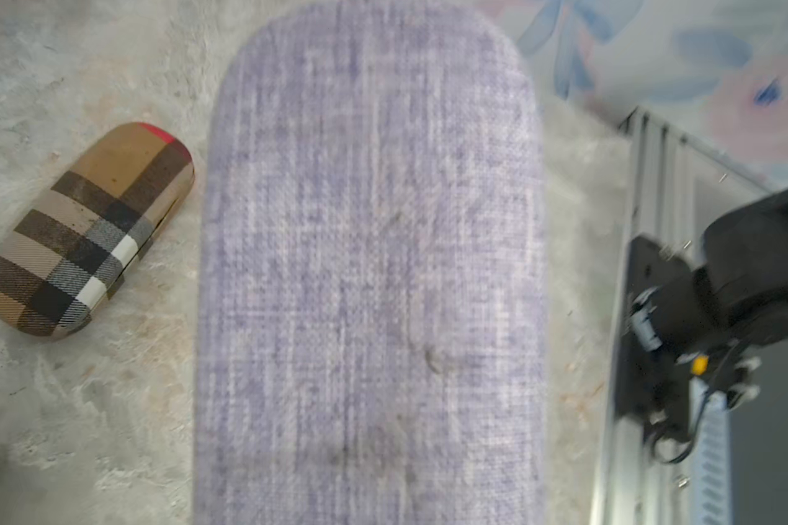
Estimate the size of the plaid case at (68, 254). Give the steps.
Actual size ≈ 15.7 cm
Edge pixels: (12, 325), (167, 132)
Apparent size = sqrt((167 - 12)^2 + (325 - 132)^2) = 248 px
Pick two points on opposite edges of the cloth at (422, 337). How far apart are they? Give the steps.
Actual size ≈ 5.6 cm
Edge pixels: (198, 336), (544, 339)
Apparent size = sqrt((544 - 198)^2 + (339 - 336)^2) = 346 px
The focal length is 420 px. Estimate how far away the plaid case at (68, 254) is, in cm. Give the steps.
Depth = focal length * actual size / apparent size = 420 * 15.7 / 248 = 26.6 cm
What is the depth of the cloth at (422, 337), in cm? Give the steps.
Depth = focal length * actual size / apparent size = 420 * 5.6 / 346 = 6.8 cm
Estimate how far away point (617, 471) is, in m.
0.348
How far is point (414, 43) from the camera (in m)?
0.068
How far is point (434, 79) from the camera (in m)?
0.067
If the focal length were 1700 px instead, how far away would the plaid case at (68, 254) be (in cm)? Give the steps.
Depth = focal length * actual size / apparent size = 1700 * 15.7 / 248 = 107.6 cm
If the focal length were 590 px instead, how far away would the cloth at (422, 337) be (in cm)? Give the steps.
Depth = focal length * actual size / apparent size = 590 * 5.6 / 346 = 9.5 cm
